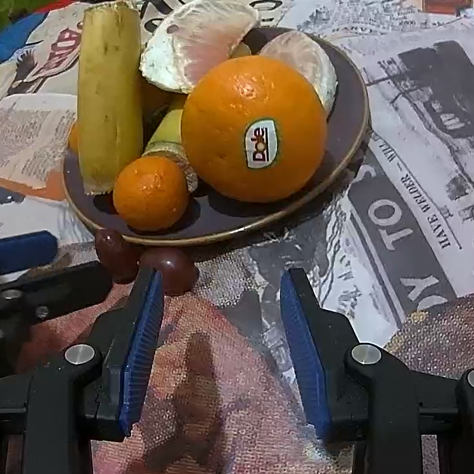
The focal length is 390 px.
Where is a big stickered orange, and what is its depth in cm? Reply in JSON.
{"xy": [253, 121], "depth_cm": 14.7}
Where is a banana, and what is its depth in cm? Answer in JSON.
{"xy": [108, 115], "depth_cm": 19.4}
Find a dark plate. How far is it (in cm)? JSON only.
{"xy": [214, 218], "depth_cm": 18.7}
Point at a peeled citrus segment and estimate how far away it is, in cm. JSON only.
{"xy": [301, 52], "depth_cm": 22.6}
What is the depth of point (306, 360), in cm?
8.4
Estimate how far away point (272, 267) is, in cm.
16.7
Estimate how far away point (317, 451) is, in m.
0.11
